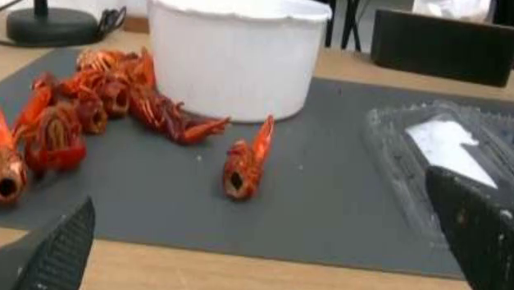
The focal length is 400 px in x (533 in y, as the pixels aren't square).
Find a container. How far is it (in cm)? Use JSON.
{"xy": [237, 48], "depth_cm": 39.2}
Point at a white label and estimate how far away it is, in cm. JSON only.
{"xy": [442, 140], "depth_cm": 36.7}
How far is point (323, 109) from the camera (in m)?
0.497
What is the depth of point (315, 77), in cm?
61.7
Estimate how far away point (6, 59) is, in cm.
55.1
